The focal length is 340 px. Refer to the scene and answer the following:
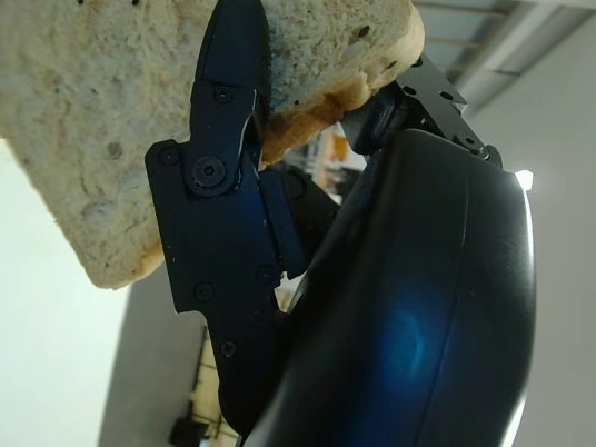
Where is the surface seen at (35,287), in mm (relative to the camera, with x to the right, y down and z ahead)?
(-309, 75, 394)

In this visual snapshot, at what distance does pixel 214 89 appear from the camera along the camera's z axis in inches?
3.15

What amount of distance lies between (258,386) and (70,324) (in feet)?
1.65

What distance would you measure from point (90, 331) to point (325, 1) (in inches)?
22.34

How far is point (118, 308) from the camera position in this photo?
566 millimetres

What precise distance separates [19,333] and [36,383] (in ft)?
0.28

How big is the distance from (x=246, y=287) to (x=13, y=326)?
17.24 inches

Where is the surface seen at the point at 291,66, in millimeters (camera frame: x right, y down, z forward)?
(-2, -48, 99)

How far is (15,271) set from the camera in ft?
1.19

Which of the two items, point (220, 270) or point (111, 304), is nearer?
point (220, 270)

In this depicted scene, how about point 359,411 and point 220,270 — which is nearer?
point 359,411

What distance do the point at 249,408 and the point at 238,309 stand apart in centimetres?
2.1

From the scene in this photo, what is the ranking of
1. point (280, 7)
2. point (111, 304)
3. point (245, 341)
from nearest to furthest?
point (245, 341) → point (280, 7) → point (111, 304)

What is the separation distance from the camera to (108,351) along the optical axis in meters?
0.56

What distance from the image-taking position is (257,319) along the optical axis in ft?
0.25

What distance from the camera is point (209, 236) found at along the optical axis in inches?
3.04

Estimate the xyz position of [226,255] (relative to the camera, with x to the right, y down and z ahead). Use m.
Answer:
(-0.016, 0.007, 0.077)

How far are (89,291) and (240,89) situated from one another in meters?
0.52

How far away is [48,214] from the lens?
39.3 cm

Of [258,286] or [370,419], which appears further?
[258,286]

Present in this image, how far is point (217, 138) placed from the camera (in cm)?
7.8

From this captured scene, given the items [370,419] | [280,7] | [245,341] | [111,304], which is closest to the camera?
[370,419]

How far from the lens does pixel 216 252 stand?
0.08m
